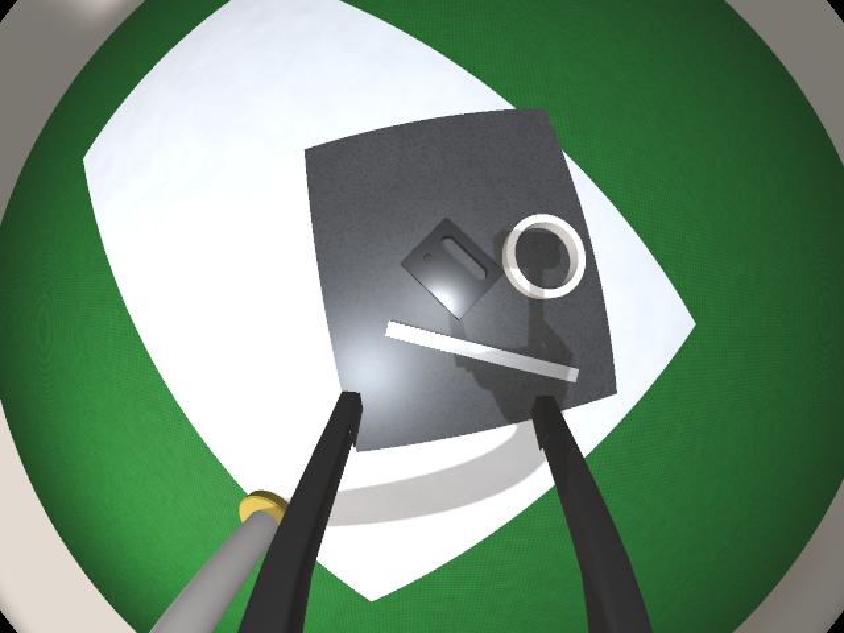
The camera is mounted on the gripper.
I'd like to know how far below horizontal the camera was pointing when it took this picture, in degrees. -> ~88°
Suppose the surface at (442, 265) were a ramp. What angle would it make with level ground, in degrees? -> ~0°
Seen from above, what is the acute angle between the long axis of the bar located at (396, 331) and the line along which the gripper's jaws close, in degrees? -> ~13°
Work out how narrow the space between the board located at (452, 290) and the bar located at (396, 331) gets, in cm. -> ~2.0 cm
